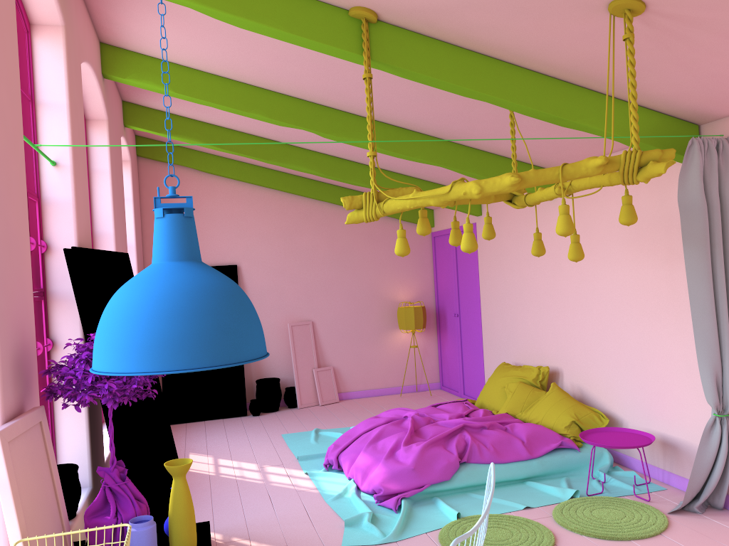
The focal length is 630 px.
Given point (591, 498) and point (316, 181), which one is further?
point (316, 181)

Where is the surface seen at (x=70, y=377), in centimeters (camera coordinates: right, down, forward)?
(-111, 37, 238)

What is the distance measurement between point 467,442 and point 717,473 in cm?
198

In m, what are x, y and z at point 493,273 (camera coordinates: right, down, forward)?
(1.69, -0.09, 8.31)

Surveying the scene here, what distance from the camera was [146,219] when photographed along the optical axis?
9169 millimetres

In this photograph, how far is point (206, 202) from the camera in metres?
9.39

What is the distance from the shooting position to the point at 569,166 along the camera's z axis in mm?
3450

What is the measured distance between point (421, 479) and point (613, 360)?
7.27ft

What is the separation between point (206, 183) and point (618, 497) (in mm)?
6925

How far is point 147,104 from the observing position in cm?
729

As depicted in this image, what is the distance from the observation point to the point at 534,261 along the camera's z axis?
7.30m

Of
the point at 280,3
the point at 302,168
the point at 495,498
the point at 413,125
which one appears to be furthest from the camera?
the point at 302,168

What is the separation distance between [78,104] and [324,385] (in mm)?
6231

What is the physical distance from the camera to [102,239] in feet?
19.3

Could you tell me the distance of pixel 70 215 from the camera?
12.9 feet

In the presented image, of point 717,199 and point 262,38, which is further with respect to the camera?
point 262,38

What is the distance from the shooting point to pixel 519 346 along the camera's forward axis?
7.74 metres

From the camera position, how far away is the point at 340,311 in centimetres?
992

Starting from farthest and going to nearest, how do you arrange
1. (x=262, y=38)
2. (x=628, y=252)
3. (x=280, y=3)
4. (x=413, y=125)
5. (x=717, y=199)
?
1. (x=413, y=125)
2. (x=628, y=252)
3. (x=262, y=38)
4. (x=717, y=199)
5. (x=280, y=3)

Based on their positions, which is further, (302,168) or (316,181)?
(316,181)

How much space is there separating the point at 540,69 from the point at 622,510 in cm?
333

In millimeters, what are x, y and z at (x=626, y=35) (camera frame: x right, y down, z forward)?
(1428, -1336, 3437)

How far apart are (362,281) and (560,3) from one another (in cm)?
675
